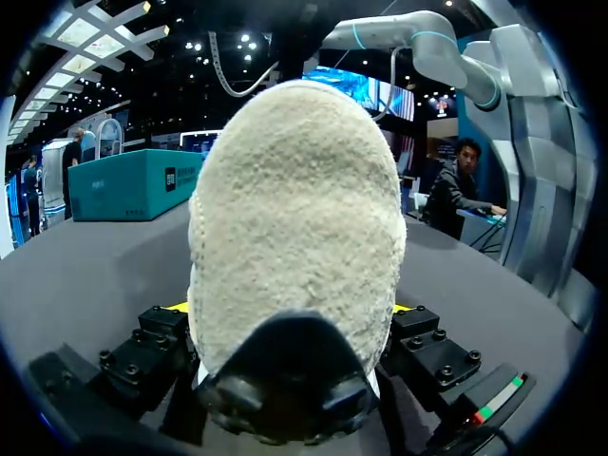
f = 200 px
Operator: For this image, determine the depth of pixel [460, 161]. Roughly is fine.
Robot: 105 cm.
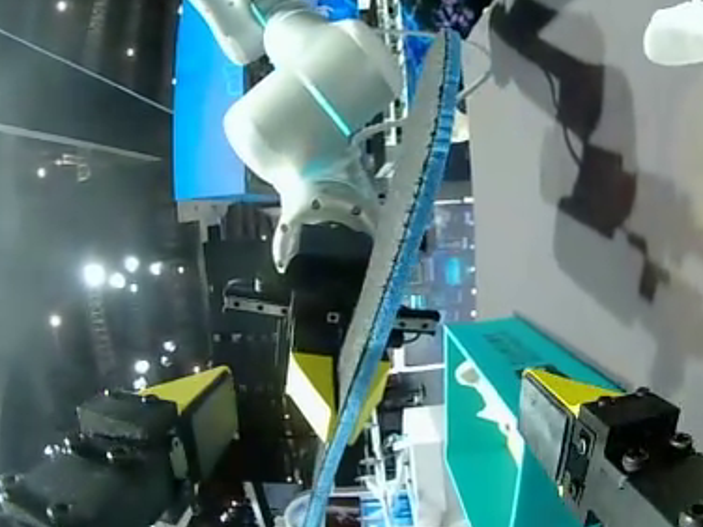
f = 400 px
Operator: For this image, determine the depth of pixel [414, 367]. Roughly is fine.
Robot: 600 cm.
